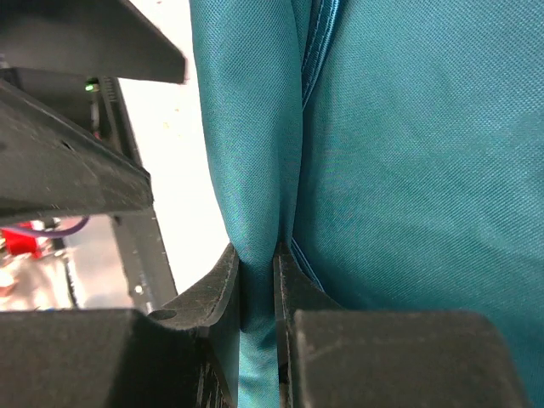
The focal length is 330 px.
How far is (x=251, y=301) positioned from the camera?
123mm

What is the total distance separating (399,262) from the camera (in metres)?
0.11

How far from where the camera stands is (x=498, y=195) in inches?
3.34

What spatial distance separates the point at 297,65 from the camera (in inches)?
4.34

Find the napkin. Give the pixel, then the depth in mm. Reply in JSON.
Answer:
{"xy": [399, 153], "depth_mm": 103}

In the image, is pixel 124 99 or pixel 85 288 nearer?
pixel 124 99

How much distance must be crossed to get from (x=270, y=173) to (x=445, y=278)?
64 mm

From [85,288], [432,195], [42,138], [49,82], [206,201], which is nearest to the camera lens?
[42,138]

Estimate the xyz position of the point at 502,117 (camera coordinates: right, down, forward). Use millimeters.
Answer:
(56, -22, 81)

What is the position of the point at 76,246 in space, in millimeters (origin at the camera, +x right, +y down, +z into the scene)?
(-343, 70, 576)

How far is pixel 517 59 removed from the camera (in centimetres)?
7.6

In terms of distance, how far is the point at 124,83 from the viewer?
0.27 meters

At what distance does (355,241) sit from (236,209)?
44mm

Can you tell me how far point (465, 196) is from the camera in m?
0.09

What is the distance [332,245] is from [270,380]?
0.195ft

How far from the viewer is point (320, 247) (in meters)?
0.13

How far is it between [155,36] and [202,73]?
0.04m

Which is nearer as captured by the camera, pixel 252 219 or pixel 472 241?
pixel 472 241
